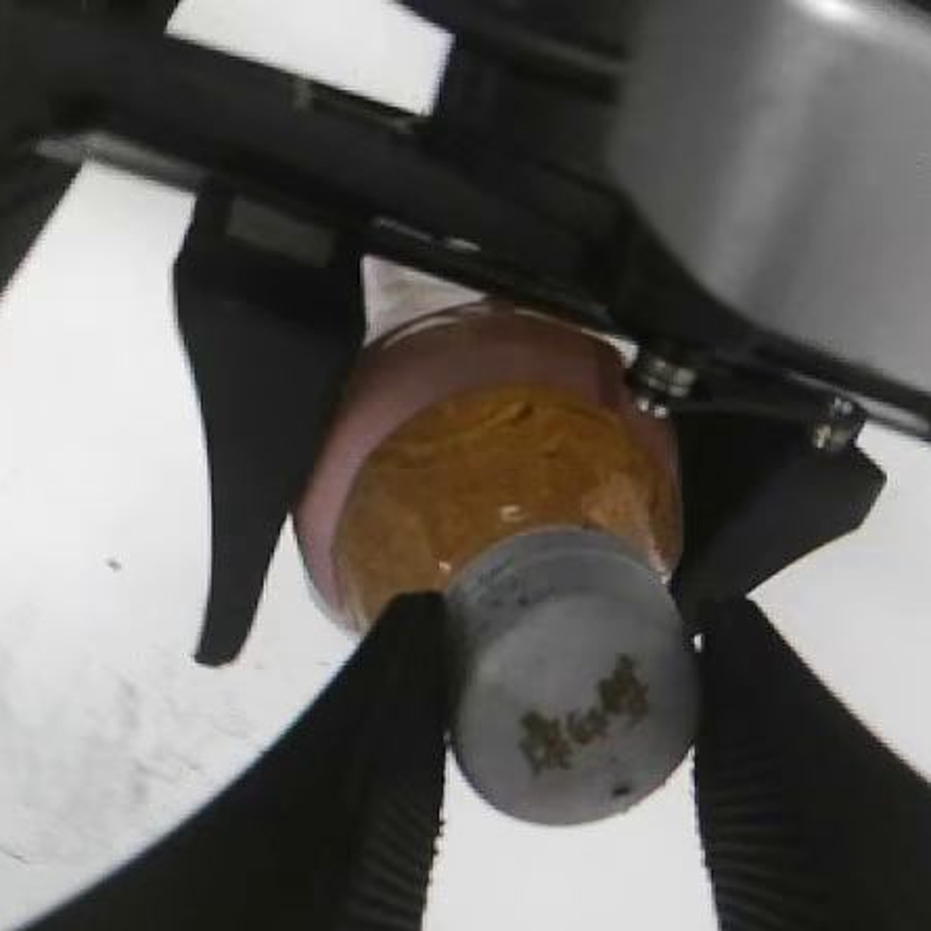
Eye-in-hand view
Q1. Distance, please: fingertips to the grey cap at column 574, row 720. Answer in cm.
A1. Around 1.3 cm

